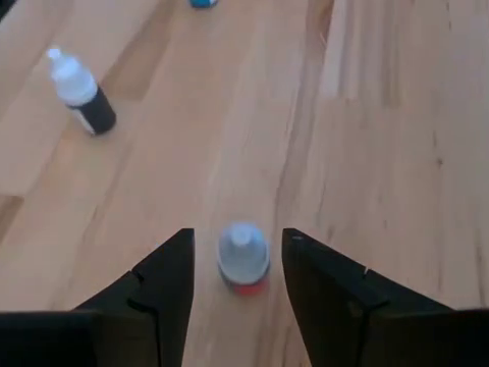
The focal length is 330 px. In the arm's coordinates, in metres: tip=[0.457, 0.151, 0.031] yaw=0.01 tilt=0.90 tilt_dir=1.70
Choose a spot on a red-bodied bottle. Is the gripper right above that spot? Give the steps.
Red-bodied bottle: pixel (242, 254)
Where the gripper would land: (242, 241)
Error right in the picture ≈ 0.000 m
Error up in the picture ≈ -0.004 m
Picture right, in the arm's axes = (cos(yaw), sin(yaw)) = (cos(0.01), sin(0.01)) = (1.000, 0.010)
Picture up, in the arm's axes = (-sin(yaw), cos(yaw)) = (-0.010, 1.000)
Move = error right * picture right + error up * picture up = 0.000 * (1.000, 0.010) + (-0.004) * (-0.010, 1.000) = (0.000, -0.004) m
Target = tip + move = (0.457, 0.151) + (0.000, -0.004) = (0.457, 0.147) m
Length of the move = sqrt(0.000^2 + (-0.004)^2) = 0.004 m
Lined up (within 0.02 m)? 0.004 < 0.02, so yes
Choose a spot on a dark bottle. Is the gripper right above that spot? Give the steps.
Dark bottle: pixel (83, 94)
Where the gripper would land: (242, 241)
Error right in the picture ≈ -0.071 m
Error up in the picture ≈ 0.075 m
Picture right, in the arm's axes = (cos(yaw), sin(yaw)) = (cos(0.01), sin(0.01)) = (1.000, 0.010)
Picture up, in the arm's axes = (-sin(yaw), cos(yaw)) = (-0.010, 1.000)
Move = error right * picture right + error up * picture up = -0.071 * (1.000, 0.010) + 0.075 * (-0.010, 1.000) = (-0.072, 0.074) m
Target = tip + move = (0.457, 0.151) + (-0.072, 0.074) = (0.385, 0.225) m
Length of the move = sqrt((-0.072)^2 + 0.074^2) = 0.103 m
Lined up (within 0.02 m)? 0.103 >= 0.02, so no
